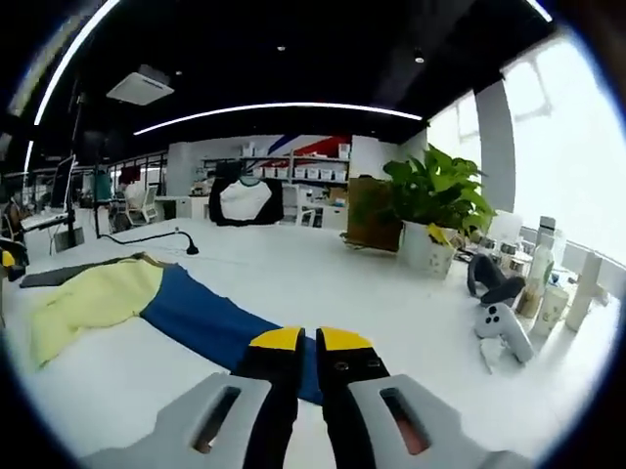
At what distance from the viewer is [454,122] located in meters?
2.373

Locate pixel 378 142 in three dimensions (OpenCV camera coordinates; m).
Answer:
(1.749, -2.396, 4.828)

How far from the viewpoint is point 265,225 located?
106.7 centimetres

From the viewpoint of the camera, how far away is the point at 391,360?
205 millimetres

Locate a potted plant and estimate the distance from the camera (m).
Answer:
(430, 209), 0.481 m

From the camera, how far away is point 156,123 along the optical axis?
3.739 meters

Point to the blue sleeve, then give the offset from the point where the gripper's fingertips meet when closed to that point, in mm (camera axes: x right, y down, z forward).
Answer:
(205,317), offset (-166, 67, 129)

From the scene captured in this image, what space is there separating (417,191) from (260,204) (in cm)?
86.9

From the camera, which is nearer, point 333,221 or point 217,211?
point 217,211

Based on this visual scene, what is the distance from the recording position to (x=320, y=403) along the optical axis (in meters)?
0.146

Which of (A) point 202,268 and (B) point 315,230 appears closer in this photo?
(A) point 202,268

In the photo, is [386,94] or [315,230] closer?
[315,230]

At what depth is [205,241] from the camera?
2.176ft

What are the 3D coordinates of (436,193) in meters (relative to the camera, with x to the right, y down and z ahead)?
(0.320, -0.101, 0.450)

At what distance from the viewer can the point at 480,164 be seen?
1.881 metres

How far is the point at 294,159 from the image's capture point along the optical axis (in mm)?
4982

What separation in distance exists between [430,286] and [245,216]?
3.258 feet

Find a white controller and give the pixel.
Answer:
(504, 327)

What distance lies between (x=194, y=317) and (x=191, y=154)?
6.503 m

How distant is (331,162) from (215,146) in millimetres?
3368
